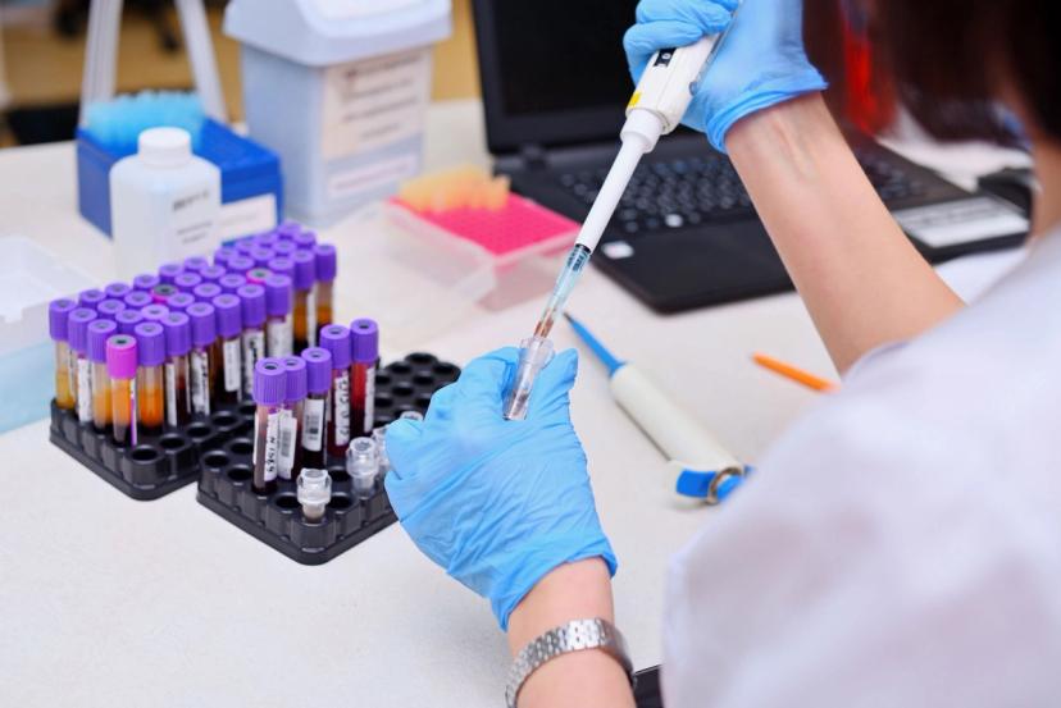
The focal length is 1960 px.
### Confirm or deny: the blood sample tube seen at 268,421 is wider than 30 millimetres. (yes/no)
No.

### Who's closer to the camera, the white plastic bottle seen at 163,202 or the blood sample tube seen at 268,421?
blood sample tube

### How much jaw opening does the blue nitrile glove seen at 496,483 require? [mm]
106

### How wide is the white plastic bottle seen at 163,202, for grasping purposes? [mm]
73

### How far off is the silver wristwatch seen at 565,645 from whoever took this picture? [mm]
1001

